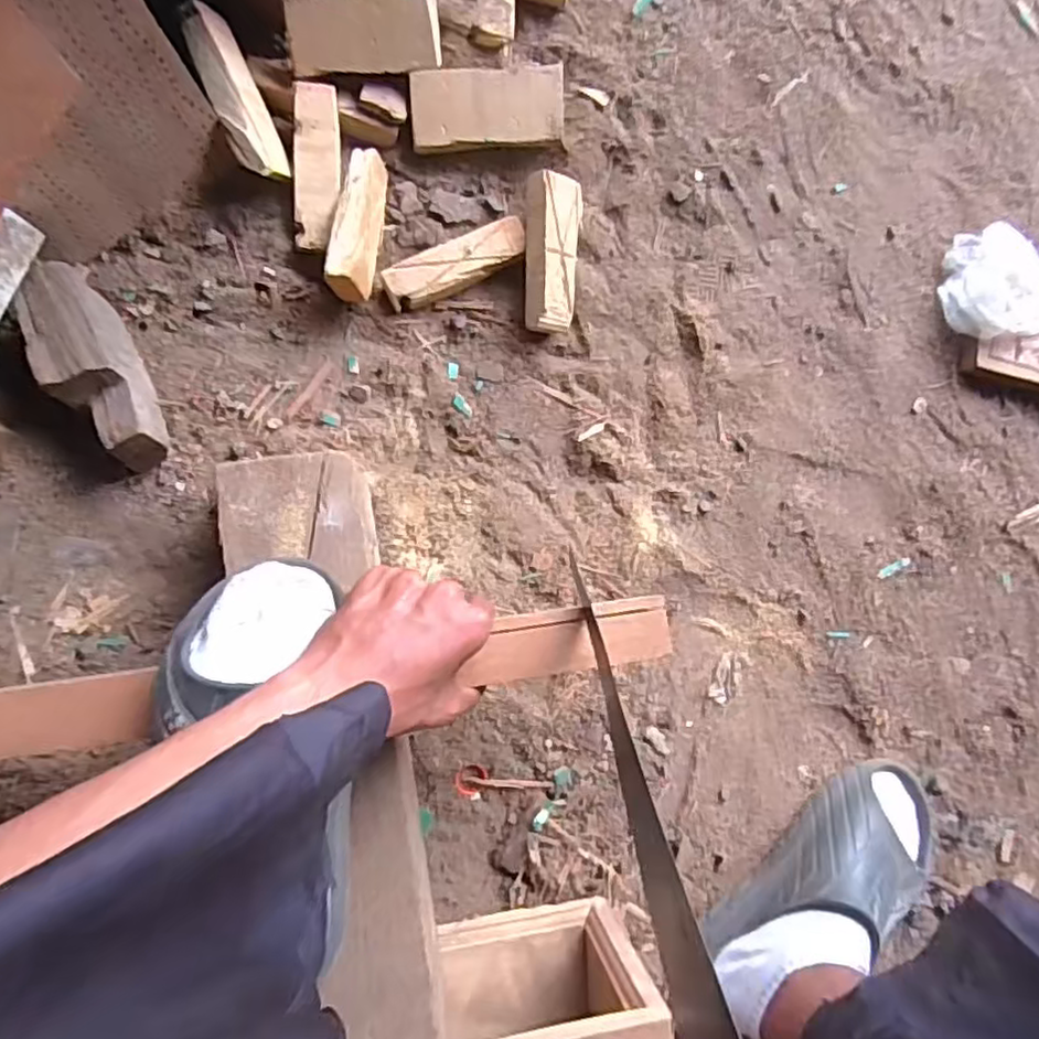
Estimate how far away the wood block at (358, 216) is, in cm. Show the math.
Endpoints: (371, 148), (345, 302)
True size ~ 12.9 cm
Size in the image = sqrt((371 - 345)**2 + (302 - 148)**2) = 156 px
Focal length ~ 720 px
Depth = focal length * true size / size in the image = 720 * 12.9 / 156 = 59.5 cm
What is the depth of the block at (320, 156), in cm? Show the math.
Endpoints: (318, 82), (318, 253)
True size ~ 13.8 cm
Size in the image = 253 - 82 = 171 px
Depth = focal length * true size / size in the image = 720 * 13.8 / 171 = 58.1 cm
